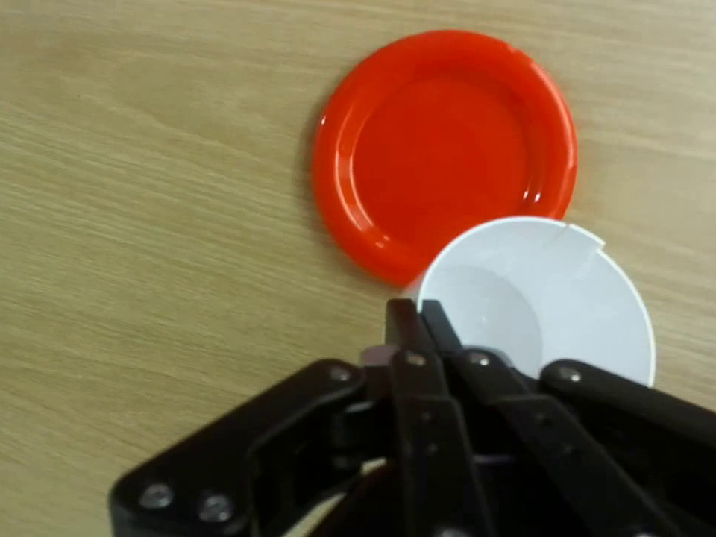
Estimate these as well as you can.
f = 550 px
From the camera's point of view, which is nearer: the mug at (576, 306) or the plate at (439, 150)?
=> the mug
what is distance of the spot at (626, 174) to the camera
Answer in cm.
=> around 29.3 cm
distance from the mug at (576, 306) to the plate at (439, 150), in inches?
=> around 5.1 in
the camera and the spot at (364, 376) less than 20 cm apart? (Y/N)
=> Y
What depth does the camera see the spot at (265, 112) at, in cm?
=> around 30.9 cm
